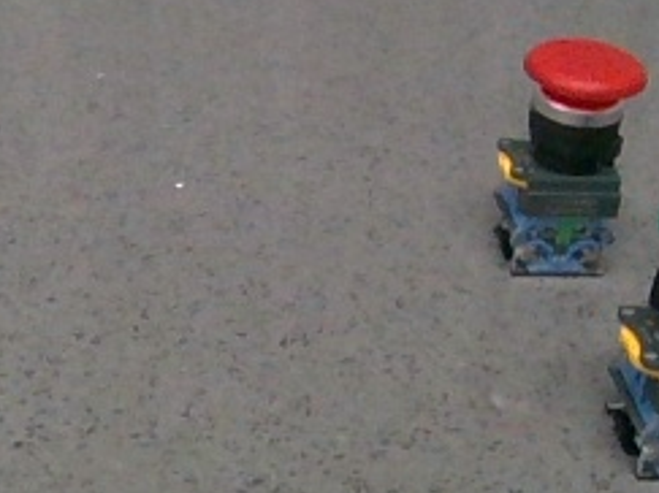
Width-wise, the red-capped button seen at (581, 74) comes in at 3.6 centimetres.
